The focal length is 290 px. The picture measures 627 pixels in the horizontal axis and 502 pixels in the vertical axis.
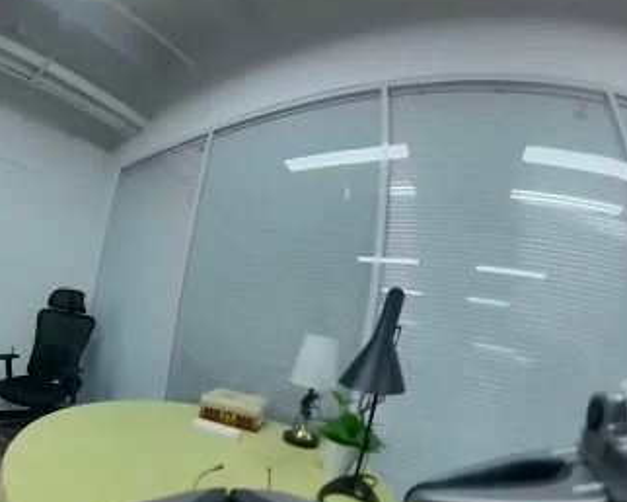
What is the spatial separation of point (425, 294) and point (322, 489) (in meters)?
0.862

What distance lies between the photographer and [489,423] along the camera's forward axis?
965mm

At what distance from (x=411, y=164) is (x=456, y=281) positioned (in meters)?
0.556

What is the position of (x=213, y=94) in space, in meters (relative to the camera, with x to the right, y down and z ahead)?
(-0.679, -1.231, 2.162)

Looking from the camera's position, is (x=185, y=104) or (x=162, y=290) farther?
(x=185, y=104)

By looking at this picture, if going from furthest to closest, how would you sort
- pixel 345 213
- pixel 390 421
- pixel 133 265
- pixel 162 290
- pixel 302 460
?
pixel 133 265, pixel 162 290, pixel 345 213, pixel 390 421, pixel 302 460

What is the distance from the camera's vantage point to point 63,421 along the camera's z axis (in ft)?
1.678

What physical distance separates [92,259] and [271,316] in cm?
197.1

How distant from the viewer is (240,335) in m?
1.408

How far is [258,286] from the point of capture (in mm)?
1467

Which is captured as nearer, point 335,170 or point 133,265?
point 335,170

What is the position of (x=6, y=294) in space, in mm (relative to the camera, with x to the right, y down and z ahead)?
(-2300, 163, 1468)

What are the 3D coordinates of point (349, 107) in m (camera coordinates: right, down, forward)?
(0.213, -0.765, 1.645)

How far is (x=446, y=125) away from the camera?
142.4 centimetres

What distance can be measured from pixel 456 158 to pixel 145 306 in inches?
76.77

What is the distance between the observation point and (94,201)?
2.296 meters

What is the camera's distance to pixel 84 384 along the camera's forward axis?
5.808 feet

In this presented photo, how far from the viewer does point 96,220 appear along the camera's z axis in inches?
90.16

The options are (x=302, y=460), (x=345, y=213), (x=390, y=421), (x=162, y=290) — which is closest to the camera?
(x=302, y=460)

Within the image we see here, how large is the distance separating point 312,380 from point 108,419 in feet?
2.208

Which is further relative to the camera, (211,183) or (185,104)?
(185,104)

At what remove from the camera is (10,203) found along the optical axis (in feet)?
5.239

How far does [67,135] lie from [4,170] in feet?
2.250
